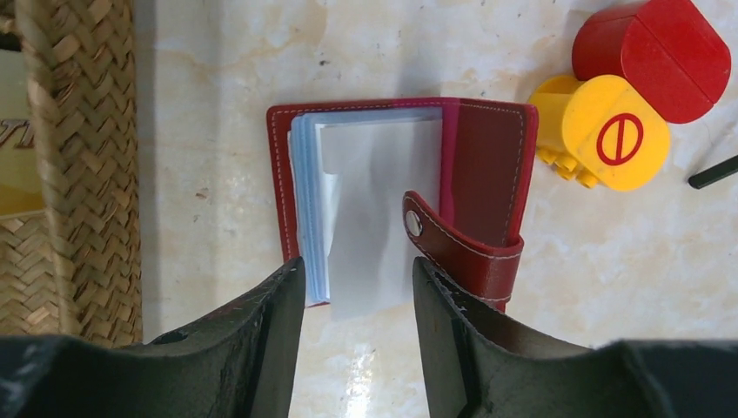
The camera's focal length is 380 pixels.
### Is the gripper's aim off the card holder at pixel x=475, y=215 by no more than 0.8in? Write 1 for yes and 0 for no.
0

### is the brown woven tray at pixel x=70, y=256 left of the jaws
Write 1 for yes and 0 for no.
1

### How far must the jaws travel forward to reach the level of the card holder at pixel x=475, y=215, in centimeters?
1.6cm

